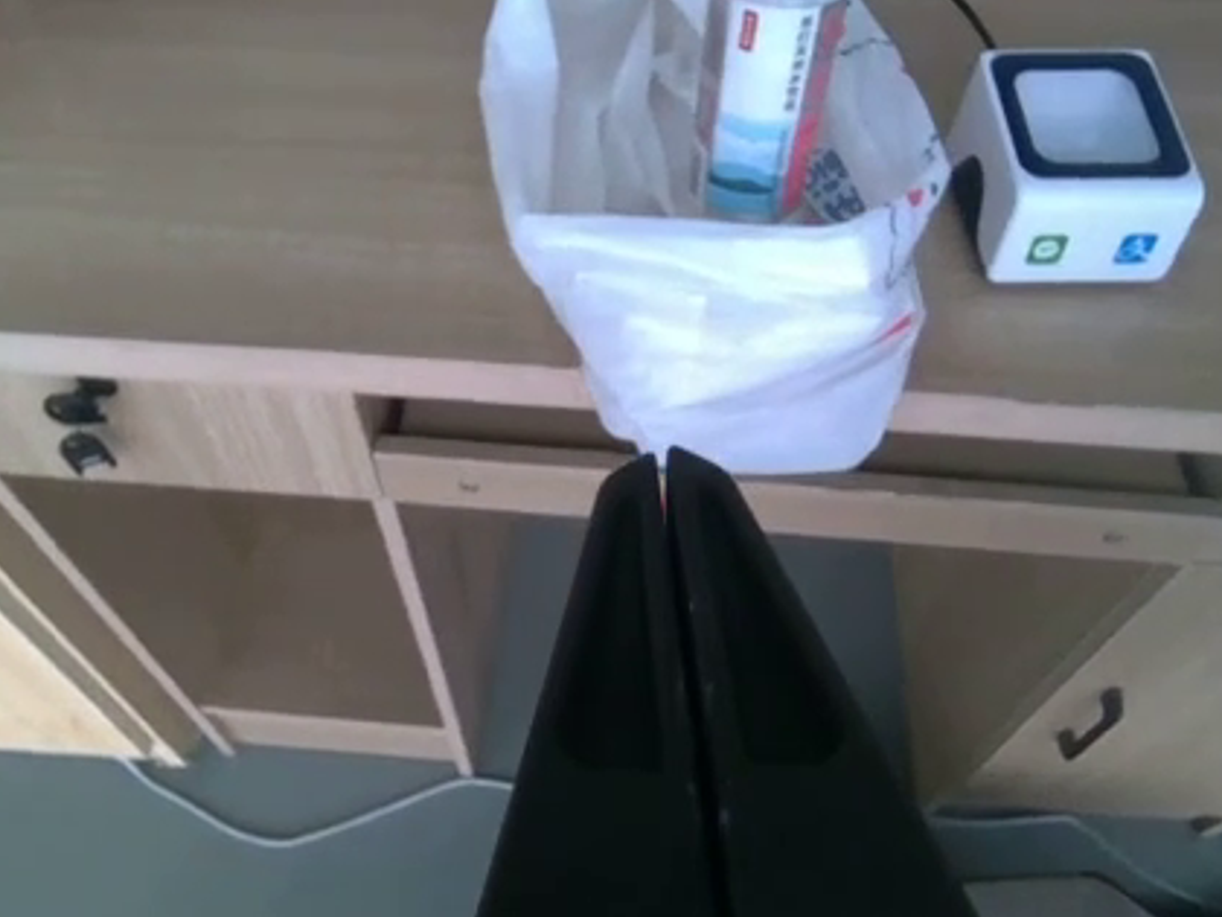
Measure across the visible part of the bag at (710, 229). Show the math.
Real span: about 16.3 cm
Opposite edges: (507, 229), (920, 229)
Apparent span = 920 - 507 = 413 px
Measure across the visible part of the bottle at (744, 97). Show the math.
Real span: about 4.9 cm
Opposite edges: (700, 92), (821, 107)
Apparent span = sqrt((821 - 700)^2 + (107 - 92)^2) = 122 px
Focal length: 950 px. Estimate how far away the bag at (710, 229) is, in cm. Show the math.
Depth = focal length * real span / apparent span = 950 * 16.3 / 413 = 37.5 cm
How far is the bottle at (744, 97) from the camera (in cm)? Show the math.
Depth = focal length * real span / apparent span = 950 * 4.9 / 122 = 38.2 cm
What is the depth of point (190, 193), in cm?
50.6
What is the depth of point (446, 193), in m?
0.505
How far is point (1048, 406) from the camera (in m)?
0.430
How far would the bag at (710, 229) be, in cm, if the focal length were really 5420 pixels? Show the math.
Depth = focal length * real span / apparent span = 5420 * 16.3 / 413 = 213.9 cm
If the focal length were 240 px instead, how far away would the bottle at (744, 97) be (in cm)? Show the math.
Depth = focal length * real span / apparent span = 240 * 4.9 / 122 = 9.6 cm
